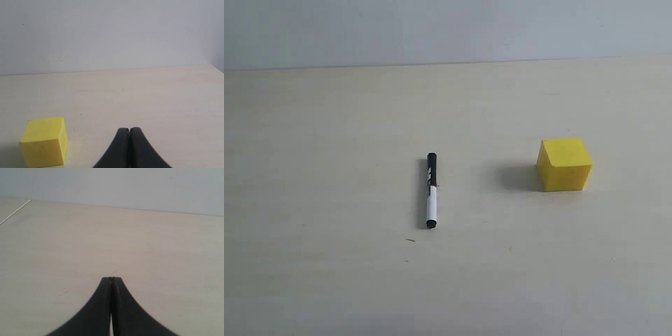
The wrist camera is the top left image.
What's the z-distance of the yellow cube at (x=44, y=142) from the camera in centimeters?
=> 29.7 centimetres.
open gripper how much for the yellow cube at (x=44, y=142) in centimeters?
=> 7.4 centimetres.
